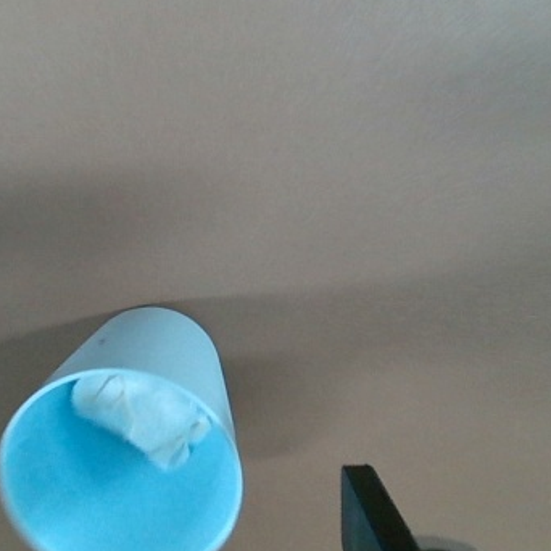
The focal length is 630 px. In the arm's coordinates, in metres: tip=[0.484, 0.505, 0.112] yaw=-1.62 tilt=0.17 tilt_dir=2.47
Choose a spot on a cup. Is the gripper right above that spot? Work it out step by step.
Cup: pixel (115, 519)
Where the gripper would land: (194, 350)
Error right in the picture ≈ -0.025 m
Error up in the picture ≈ -0.047 m
Picture right, in the arm's axes = (cos(yaw), sin(yaw)) = (cos(-1.62), sin(-1.62)) = (-0.049, -0.999)
Picture up, in the arm's axes = (-sin(yaw), cos(yaw)) = (0.999, -0.049)
Move = error right × picture right + error up × picture up = -0.025 × (-0.049, -0.999) + (-0.047) × (0.999, -0.049) = (-0.046, 0.027) m
New position = tip + move = (0.484, 0.505) + (-0.046, 0.027) = (0.438, 0.532) m
Length of the move = √((-0.046)² + 0.027²) = 0.053 m
Lined up (within 0.02 m)? 0.053 ≥ 0.02, so no
